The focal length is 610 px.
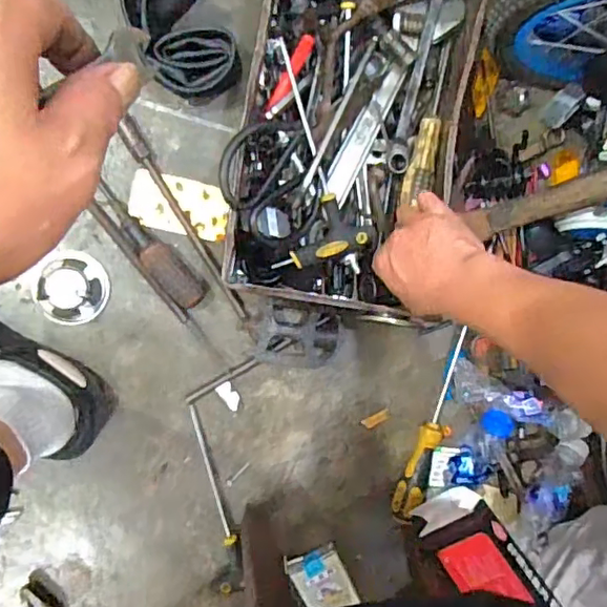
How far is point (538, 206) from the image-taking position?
595 mm

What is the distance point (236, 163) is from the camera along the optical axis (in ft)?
1.764

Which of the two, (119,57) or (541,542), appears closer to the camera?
(119,57)

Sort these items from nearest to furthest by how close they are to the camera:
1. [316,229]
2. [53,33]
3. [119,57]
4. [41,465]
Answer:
[53,33] < [119,57] < [316,229] < [41,465]

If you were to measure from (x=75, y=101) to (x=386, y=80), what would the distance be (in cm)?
46.4

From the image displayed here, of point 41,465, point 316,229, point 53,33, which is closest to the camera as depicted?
point 53,33

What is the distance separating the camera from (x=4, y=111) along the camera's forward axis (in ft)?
0.556

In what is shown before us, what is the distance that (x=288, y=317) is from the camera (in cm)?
67.3

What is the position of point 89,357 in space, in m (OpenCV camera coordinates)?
(-0.223, 0.056, 0.644)

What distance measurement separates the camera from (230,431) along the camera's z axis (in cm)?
67.0

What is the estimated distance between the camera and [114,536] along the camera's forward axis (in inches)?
25.99

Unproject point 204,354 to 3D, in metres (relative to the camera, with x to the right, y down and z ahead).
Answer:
(-0.107, 0.055, 0.661)

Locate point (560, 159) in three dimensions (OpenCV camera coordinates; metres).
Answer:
(0.298, -0.167, 0.691)

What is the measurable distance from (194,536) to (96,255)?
323 millimetres

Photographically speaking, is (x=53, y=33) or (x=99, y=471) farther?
(x=99, y=471)

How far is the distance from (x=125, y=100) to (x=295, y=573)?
0.578 m

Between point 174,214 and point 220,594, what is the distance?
1.361 ft

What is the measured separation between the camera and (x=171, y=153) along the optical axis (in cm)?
65.1

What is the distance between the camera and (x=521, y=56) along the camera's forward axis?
2.008ft

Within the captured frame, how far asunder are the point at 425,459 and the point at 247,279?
0.934 feet

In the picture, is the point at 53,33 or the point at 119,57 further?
the point at 119,57

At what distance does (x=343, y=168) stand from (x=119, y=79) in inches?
15.79

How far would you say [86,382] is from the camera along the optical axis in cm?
62.8
